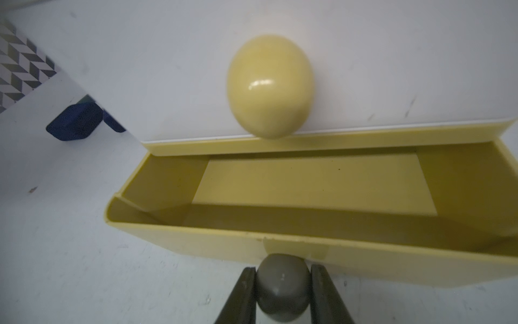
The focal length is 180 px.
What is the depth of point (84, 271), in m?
0.157
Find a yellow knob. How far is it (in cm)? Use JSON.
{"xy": [270, 84], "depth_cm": 5.0}
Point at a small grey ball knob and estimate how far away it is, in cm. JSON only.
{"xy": [283, 277], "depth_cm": 8.0}
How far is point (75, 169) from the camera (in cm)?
23.6
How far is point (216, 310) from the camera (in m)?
0.121
